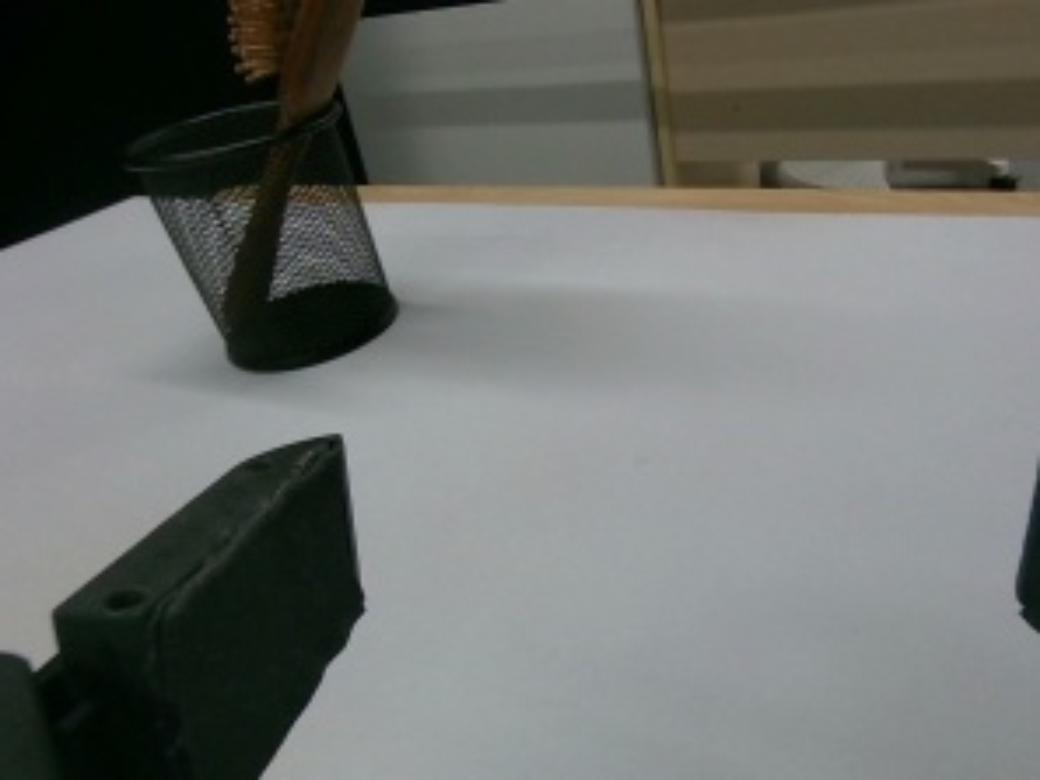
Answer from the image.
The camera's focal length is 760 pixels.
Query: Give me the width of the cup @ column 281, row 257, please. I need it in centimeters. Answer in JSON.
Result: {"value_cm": 7.6}
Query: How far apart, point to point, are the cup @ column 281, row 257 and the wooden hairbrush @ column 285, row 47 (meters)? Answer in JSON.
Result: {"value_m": 0.080}
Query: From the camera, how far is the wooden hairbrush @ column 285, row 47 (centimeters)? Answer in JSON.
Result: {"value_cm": 28.3}
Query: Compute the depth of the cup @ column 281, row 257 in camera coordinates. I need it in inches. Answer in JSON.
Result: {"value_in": 12.3}
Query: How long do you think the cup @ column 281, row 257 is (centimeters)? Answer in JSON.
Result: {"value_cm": 12.6}
